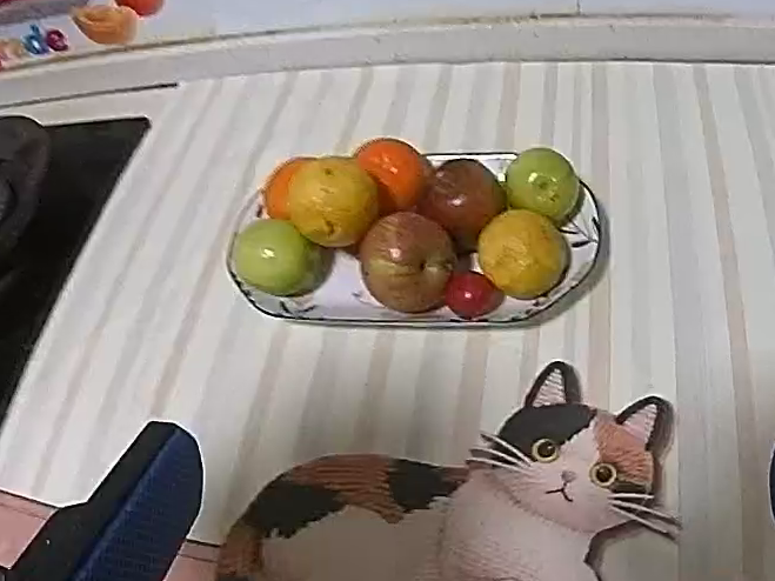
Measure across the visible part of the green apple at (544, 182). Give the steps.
True span ~ 5.4 cm
Edges: (507, 169), (580, 195)
Span in the image = sqrt((580 - 507)**2 + (195 - 169)**2) = 77 px
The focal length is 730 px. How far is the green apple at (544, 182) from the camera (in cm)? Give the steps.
Depth = focal length * true span / span in the image = 730 * 5.4 / 77 = 51.2 cm
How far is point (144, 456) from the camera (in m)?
0.10
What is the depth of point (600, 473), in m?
0.42
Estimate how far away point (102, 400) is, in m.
0.48
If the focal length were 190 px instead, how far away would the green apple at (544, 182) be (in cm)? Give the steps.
Depth = focal length * true span / span in the image = 190 * 5.4 / 77 = 13.3 cm
